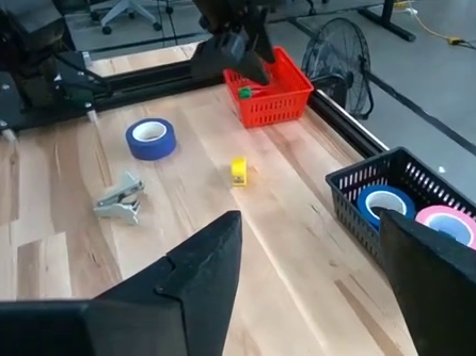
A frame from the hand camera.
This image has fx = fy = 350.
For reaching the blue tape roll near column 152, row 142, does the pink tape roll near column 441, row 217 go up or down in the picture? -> up
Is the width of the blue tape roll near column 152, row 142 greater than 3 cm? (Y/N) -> Y
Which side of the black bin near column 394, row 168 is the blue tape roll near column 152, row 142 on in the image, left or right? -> left
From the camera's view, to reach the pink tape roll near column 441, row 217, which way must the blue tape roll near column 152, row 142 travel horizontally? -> right
